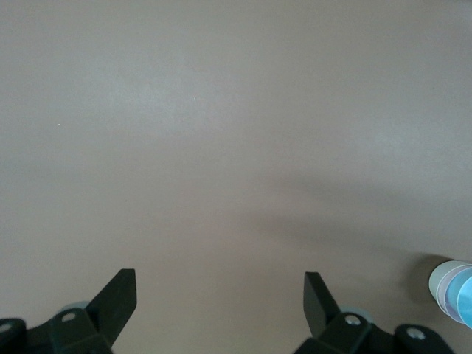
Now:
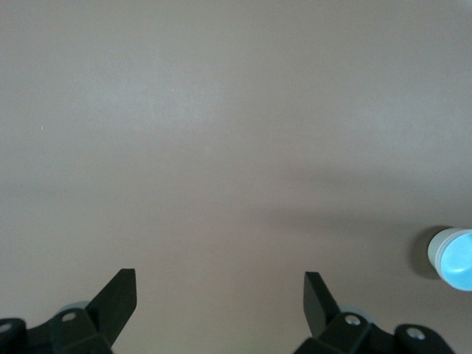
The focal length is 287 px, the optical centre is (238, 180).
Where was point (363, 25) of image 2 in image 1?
[388, 54]
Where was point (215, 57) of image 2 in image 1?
[240, 71]
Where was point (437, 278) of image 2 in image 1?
[438, 310]
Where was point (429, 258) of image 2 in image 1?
[430, 288]
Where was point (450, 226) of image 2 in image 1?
[454, 259]
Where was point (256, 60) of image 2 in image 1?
[280, 77]
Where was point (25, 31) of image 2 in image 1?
[53, 26]
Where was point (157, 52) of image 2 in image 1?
[182, 60]
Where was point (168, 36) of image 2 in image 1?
[195, 45]
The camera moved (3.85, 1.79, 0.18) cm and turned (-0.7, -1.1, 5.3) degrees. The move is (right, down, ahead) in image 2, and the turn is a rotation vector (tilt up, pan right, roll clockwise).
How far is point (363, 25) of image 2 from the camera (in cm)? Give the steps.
Match in image 1: (388, 54)
Lens distortion: small
Corrected for the turn = (388, 54) rotated by (0.7, 1.1, -5.3) degrees = (383, 35)
Disparity in x = 383 - 363 = 20 px
Pixels from centre = 383 - 238 = 145 px
Depth = (focal length * move right - pixels from centre * move ahead) / disparity = (287 * 3.85 - 145 * 0.18) / 20 = (1104.95 - 26.1) / 20 = 1078.85 / 20 = 53.9 cm
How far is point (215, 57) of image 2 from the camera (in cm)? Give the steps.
Match in image 1: (240, 71)
Lens distortion: small
Corrected for the turn = (240, 71) rotated by (0.7, 1.1, -5.3) degrees = (235, 67)
Disparity in x = 235 - 215 = 20 px
Pixels from centre = 235 - 238 = -3 px
Depth = (focal length * move right - pixels from centre * move ahead) / disparity = (287 * 3.85 - (-3) * 0.18) / 20 = (1104.95 - (-0.54)) / 20 = 1105.49 / 20 = 55.3 cm
